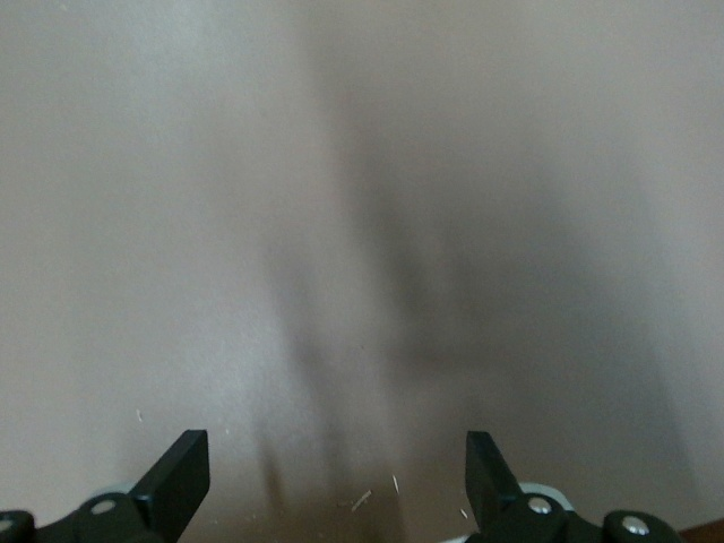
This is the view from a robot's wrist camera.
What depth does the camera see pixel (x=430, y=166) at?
I'd estimate 29.9 cm.

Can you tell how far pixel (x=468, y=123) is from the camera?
Roughly 30.3 cm from the viewpoint.

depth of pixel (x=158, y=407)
27.8 cm from the camera.

